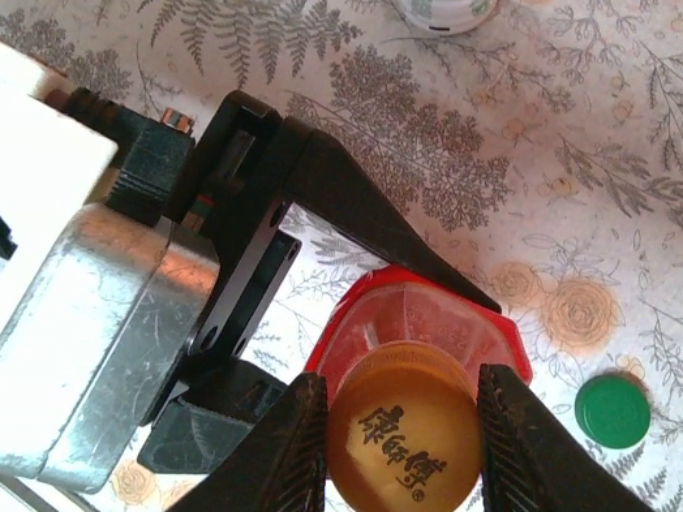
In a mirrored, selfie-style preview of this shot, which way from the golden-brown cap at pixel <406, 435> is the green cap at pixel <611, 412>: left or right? left
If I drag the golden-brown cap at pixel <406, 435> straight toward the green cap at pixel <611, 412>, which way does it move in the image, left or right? right
